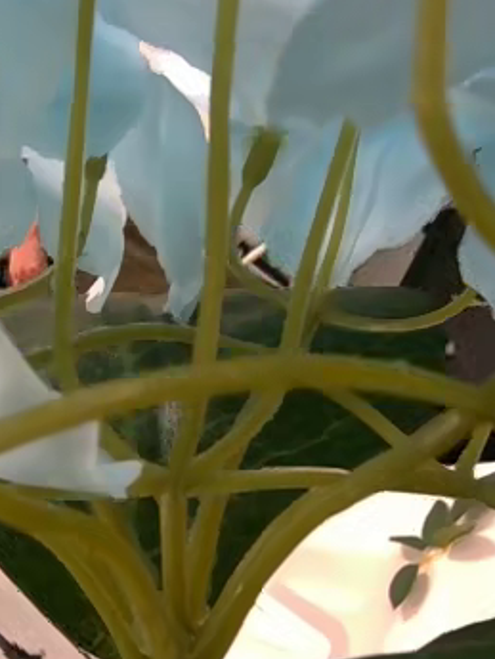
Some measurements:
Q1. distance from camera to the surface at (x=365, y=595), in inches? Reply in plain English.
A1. The surface at (x=365, y=595) lies at roughly 28.1 inches from the camera.

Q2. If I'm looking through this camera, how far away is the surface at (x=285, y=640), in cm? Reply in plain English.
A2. In this image, the depth of the surface at (x=285, y=640) is roughly 72.9 centimeters.

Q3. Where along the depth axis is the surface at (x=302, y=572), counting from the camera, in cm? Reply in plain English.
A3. Seen from the camera, the surface at (x=302, y=572) lies at a depth of 82.8 centimeters.

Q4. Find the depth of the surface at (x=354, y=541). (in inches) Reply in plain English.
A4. Measured from the camera, the surface at (x=354, y=541) is 31.0 inches away.

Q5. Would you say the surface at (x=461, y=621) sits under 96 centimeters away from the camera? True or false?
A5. True

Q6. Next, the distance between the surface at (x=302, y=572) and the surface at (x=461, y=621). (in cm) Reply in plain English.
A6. From the surface at (x=302, y=572) to the surface at (x=461, y=621) it is 26.3 centimeters.

